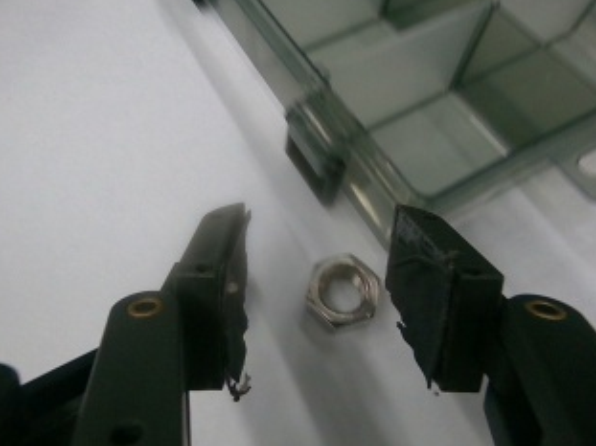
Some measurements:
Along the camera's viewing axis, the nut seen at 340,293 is 0.135 m out.
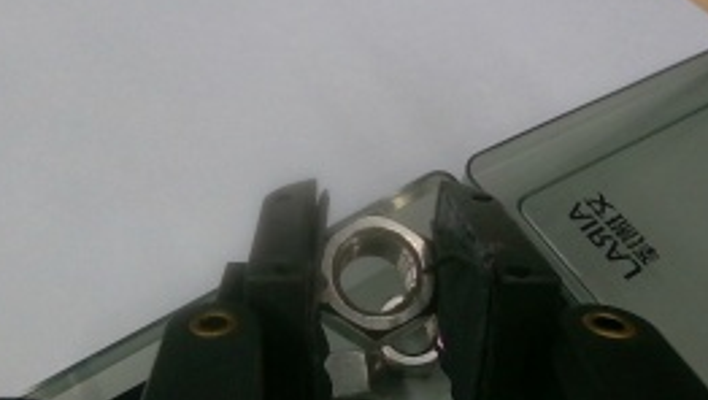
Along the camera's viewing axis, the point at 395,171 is 0.205 m out.
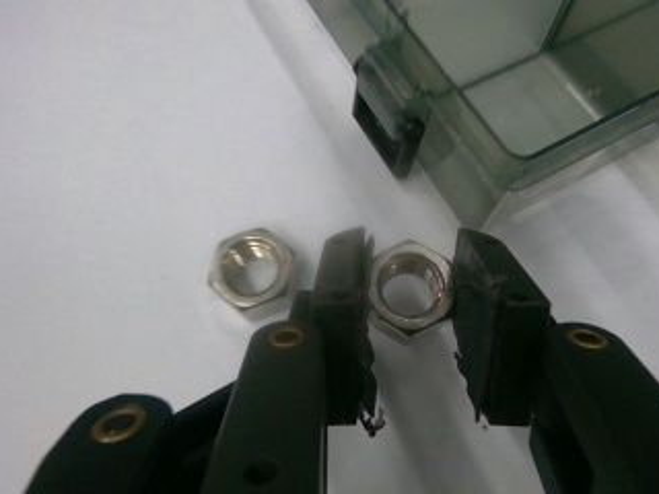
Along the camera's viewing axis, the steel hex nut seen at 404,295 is 0.107 m out.
